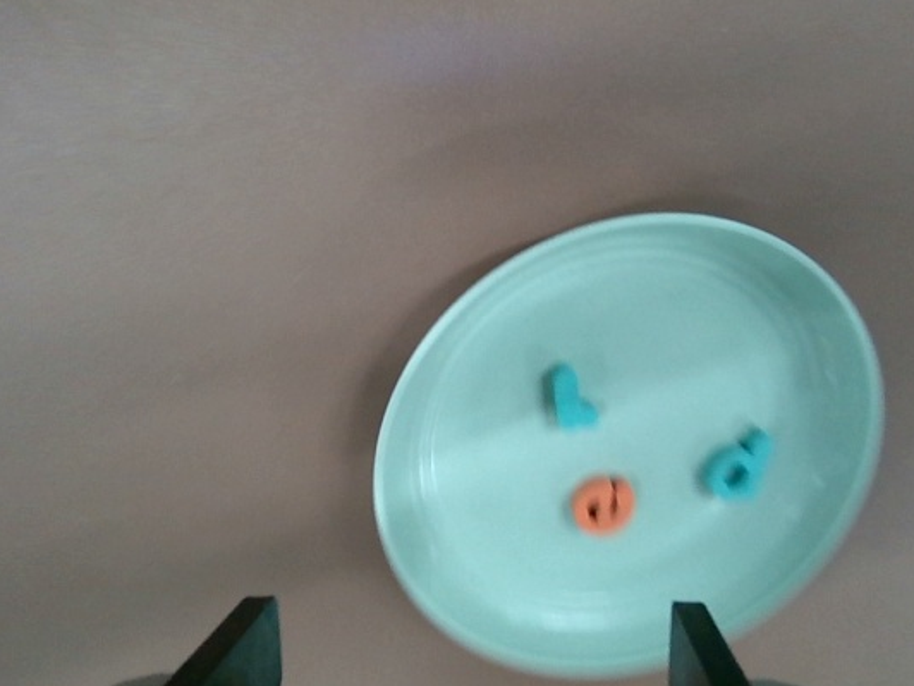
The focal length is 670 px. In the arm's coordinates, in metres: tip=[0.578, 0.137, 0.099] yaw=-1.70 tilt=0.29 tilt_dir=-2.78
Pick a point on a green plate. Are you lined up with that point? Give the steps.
Green plate: pixel (487, 458)
Spot straight below the gripper: (457, 434)
Error right in the image ≈ 0.011 m
Error up in the image ≈ -0.012 m
Image right, in the arm's axes = (cos(yaw), sin(yaw)) = (cos(-1.70), sin(-1.70)) = (-0.129, -0.992)
Image up, in the arm's axes = (-sin(yaw), cos(yaw)) = (0.992, -0.129)
Move = error right × image right + error up × image up = 0.011 × (-0.129, -0.992) + (-0.012) × (0.992, -0.129) = (-0.013, -0.009) m
New position = tip + move = (0.578, 0.137) + (-0.013, -0.009) = (0.565, 0.128) m
Distance to move = √((-0.013)² + (-0.009)²) = 0.016 m
Lined up (within 0.02 m)? 0.016 < 0.02, so yes
